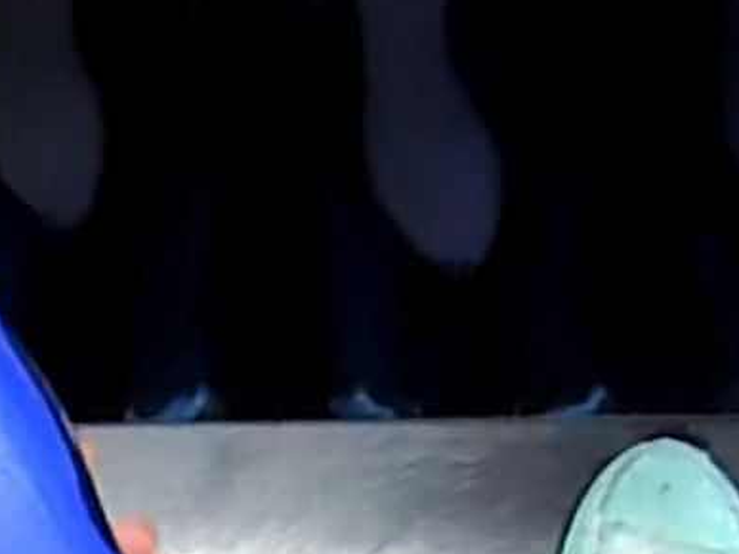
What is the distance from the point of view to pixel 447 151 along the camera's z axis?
753 millimetres

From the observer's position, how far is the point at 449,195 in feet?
2.46

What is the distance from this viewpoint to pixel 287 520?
59.8 cm

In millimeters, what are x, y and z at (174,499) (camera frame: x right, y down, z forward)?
(-82, 93, 595)

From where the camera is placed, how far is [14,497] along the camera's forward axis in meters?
0.31

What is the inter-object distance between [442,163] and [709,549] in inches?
9.77

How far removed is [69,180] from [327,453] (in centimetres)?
20.6

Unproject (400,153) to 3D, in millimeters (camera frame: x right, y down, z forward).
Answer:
(15, -63, 753)

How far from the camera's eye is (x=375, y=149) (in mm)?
757

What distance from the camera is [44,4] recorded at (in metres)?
0.75

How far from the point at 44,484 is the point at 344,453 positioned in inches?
12.35

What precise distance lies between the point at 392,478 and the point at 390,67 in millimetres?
244

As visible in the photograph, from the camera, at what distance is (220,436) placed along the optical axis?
2.029ft

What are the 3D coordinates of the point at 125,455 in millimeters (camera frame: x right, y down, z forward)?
(-104, 76, 601)

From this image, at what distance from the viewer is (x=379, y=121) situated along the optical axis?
761 mm

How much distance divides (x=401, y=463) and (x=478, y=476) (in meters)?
0.03

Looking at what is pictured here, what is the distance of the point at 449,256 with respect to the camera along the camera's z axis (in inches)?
29.43

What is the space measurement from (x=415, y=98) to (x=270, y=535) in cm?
26.8
